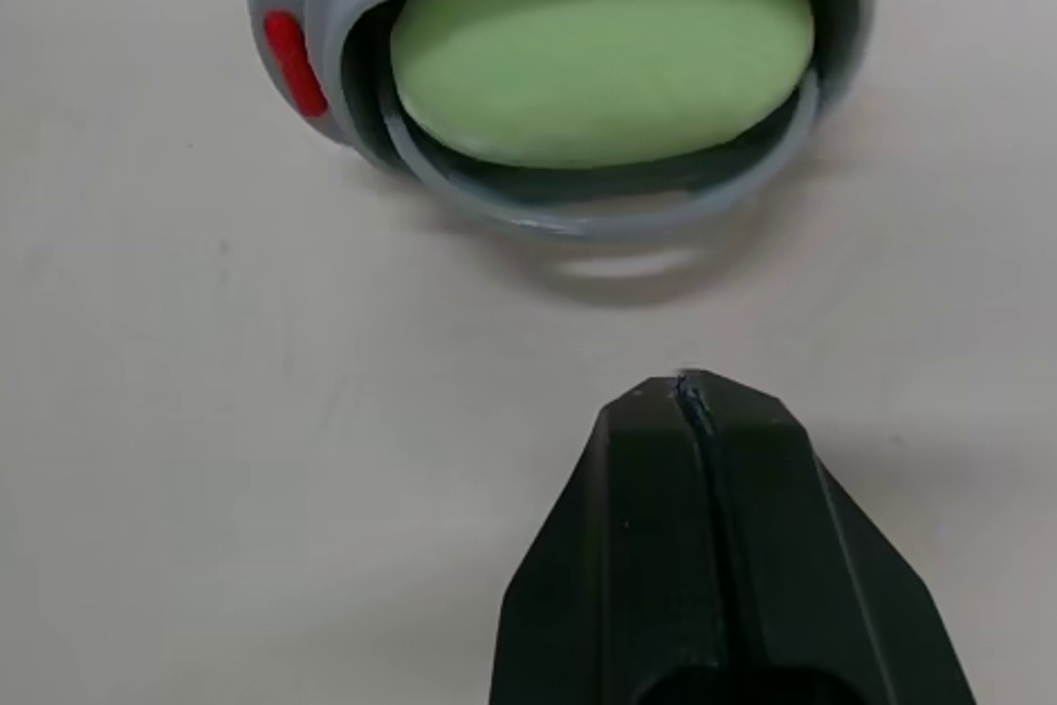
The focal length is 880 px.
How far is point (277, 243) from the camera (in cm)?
12.8
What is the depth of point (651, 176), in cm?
10.1
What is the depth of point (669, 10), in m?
0.096
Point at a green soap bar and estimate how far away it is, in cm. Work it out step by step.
Location: (584, 70)
Endpoints: (400, 91), (810, 46)
Apparent size = sqrt((810 - 400)^2 + (91 - 46)^2) = 412 px
Real size ≈ 4.8 cm
Distance from the camera = focal length * real size / apparent size = 880 * 4.8 / 412 = 10.3 cm
